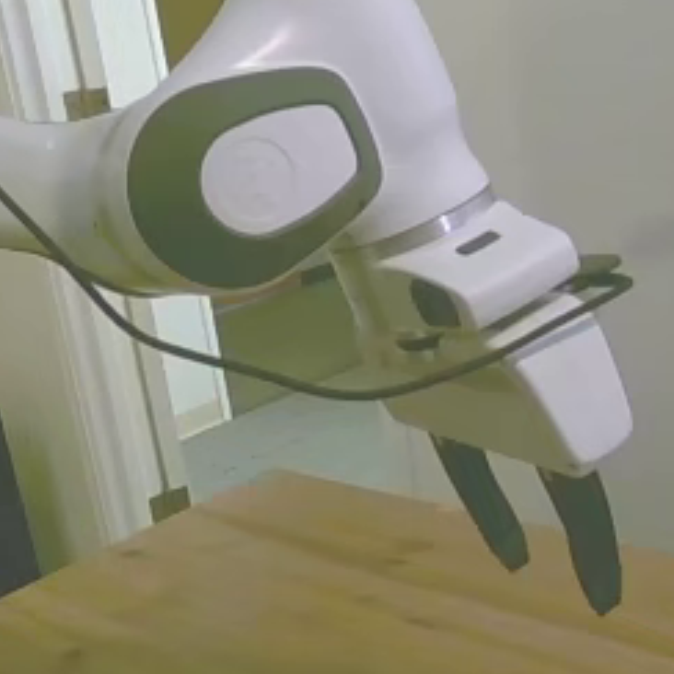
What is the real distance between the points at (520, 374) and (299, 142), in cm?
13.6
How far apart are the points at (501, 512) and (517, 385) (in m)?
0.157
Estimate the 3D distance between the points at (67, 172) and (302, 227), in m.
0.141
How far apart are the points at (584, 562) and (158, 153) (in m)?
0.285
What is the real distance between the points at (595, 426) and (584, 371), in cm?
2.5
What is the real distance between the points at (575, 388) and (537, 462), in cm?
6.9
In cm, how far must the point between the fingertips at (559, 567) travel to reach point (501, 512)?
4.9
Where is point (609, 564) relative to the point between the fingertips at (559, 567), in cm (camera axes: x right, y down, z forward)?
2.0, -1.1, -4.6
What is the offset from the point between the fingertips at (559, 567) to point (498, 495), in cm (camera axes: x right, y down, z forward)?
-3.2, -3.6, 2.5
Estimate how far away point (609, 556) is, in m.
0.555
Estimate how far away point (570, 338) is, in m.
0.478
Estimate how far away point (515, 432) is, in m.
0.519
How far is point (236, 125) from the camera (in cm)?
43.5
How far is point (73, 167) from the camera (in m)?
0.515
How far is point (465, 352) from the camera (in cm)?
52.8
